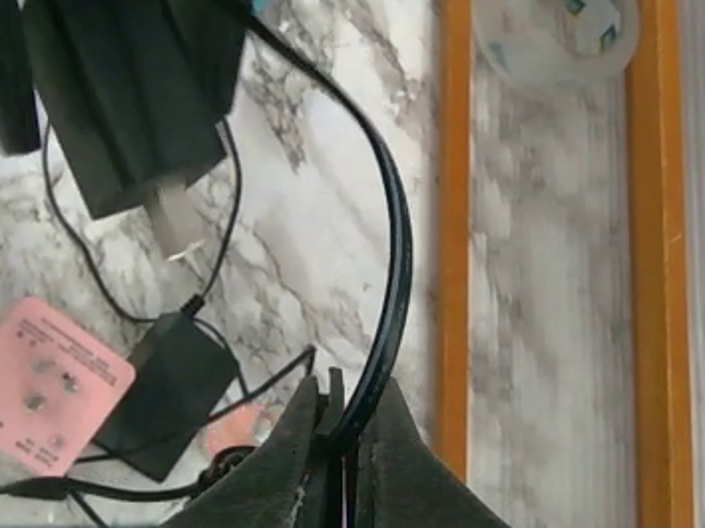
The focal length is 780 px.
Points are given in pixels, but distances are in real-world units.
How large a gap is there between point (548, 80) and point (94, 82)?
41.5cm

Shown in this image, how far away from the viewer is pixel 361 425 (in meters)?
0.11

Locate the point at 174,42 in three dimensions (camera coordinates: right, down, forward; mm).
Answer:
(-38, -47, 170)

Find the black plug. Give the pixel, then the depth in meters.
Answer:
(124, 78), 0.166 meters

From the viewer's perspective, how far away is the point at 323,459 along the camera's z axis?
9.9 cm

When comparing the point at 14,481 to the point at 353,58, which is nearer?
the point at 14,481

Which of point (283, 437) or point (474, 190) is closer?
point (283, 437)

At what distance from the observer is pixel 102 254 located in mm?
418

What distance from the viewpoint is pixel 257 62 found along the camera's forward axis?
475mm

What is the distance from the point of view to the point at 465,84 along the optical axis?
51.4 cm

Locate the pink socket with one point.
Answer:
(38, 383)

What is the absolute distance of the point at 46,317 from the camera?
0.34 meters

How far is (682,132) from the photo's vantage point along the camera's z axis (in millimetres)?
404

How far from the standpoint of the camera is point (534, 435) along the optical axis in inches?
20.62

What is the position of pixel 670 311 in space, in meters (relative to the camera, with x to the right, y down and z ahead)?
(0.158, 0.024, 0.380)

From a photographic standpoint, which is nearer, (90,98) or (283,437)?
(283,437)

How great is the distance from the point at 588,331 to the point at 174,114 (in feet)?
1.47

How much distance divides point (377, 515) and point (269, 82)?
0.42 metres

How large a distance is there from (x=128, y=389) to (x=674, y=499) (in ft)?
0.86
